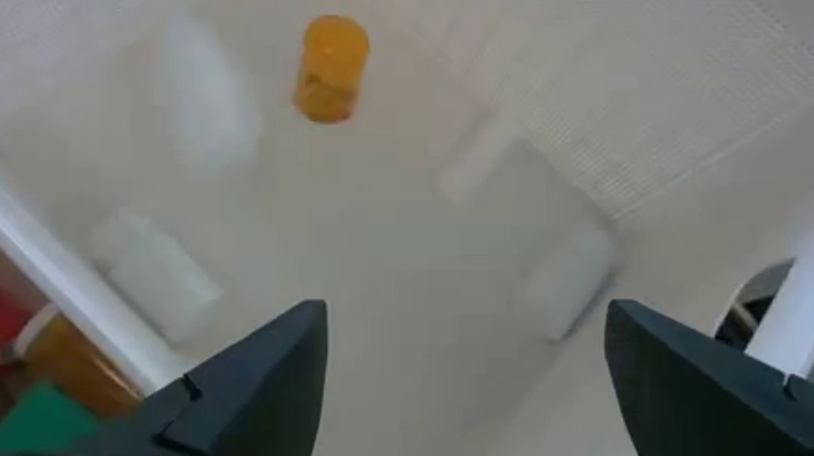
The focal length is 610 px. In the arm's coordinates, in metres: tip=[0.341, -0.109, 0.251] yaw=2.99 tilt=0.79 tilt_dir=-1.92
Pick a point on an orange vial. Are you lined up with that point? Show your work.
Orange vial: pixel (335, 38)
Spot straight below the gripper: (354, 441)
Offset right in the picture ≈ -0.029 m
Offset up in the picture ≈ 0.216 m
Picture right, in the arm's axes = (cos(yaw), sin(yaw)) = (cos(2.99), sin(2.99)) = (-0.989, 0.151)
Picture up, in the arm's axes = (-sin(yaw), cos(yaw)) = (-0.151, -0.989)
Move = offset right · picture right + offset up · picture up = -0.029 · (-0.989, 0.151) + 0.216 · (-0.151, -0.989) = (-0.004, -0.218) m
Target = tip + move = (0.341, -0.109) + (-0.004, -0.218) = (0.337, -0.327) m
Distance to move = √((-0.004)² + (-0.218)²) = 0.218 m
Lined up (within 0.02 m)? 0.218 ≥ 0.02, so no
